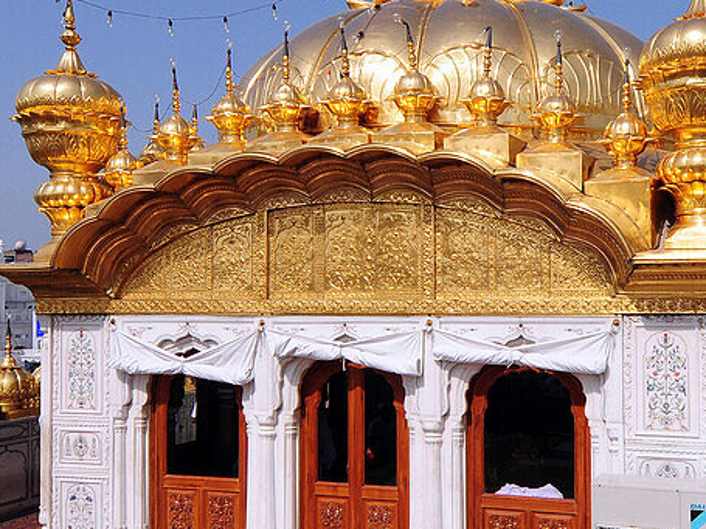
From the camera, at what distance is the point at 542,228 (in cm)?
770

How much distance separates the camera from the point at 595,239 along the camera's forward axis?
288 inches

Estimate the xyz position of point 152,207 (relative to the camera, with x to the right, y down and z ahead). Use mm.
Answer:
(-1886, -555, 9343)

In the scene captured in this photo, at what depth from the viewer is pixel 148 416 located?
962 cm

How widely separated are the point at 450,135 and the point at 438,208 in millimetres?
671

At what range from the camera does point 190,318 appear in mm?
9262

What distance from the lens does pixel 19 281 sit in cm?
1039

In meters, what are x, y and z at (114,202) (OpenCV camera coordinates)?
(-2.21, -0.59, 9.21)

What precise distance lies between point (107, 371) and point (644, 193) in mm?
5619

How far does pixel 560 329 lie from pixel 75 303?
5.06m

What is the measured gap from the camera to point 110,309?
970 centimetres

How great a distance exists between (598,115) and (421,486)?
16.4 feet

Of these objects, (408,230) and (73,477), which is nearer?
(408,230)

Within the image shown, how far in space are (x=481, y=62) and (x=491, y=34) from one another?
0.41 meters

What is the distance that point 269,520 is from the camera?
8.79 metres

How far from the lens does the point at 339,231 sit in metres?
8.60

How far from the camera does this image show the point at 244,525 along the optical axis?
9119mm

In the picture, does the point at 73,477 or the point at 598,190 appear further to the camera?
the point at 73,477

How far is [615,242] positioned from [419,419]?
7.80ft

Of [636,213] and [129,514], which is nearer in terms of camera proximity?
[636,213]

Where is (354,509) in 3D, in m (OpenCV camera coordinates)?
(0.04, 2.27, 8.59)
